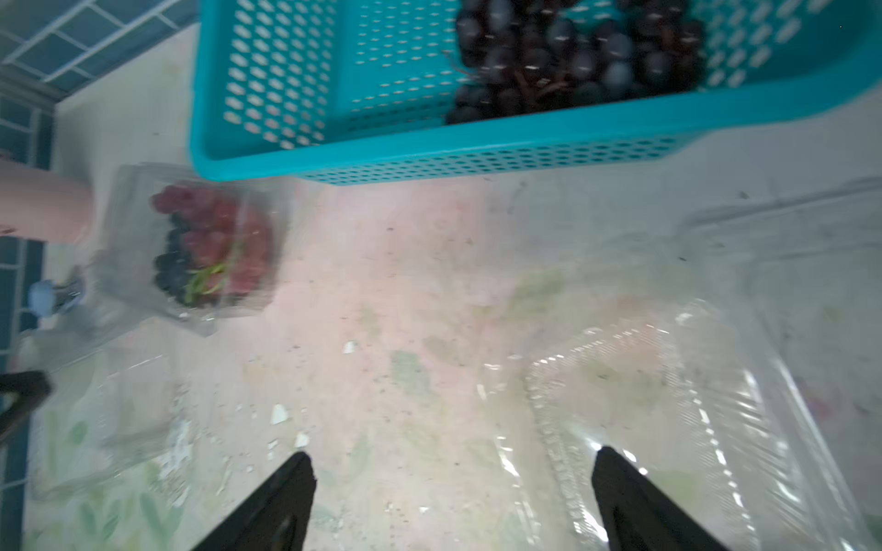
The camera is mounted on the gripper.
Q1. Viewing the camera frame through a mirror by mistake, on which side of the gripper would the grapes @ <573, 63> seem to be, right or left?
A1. left

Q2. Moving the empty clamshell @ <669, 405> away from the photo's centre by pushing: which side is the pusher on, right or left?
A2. left

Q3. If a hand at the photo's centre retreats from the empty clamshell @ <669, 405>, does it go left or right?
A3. left

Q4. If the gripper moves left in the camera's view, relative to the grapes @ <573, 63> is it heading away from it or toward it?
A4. away from it

